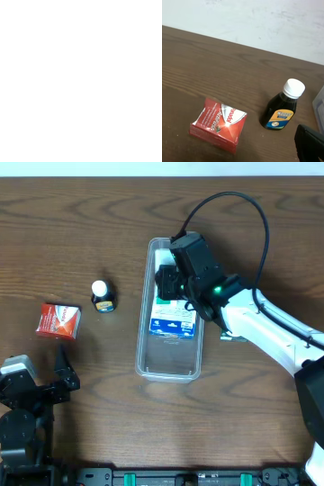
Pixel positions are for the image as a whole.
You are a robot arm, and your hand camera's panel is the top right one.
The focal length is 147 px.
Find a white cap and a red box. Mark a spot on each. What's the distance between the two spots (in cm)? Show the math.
White cap: pixel (294, 88), depth ~ 23.3 cm
Red box: pixel (217, 123), depth ~ 24.7 cm
Gap across the image ~ 13.7 cm
Depth gap = 24.7 - 23.3 = 1.4 cm
Distance = sqrt(gap across the image**2 + depth gap**2) = sqrt(13.7**2 + 1.4**2) = 13.8 cm
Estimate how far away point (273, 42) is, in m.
0.575
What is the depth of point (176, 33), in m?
0.591
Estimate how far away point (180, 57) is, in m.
0.457
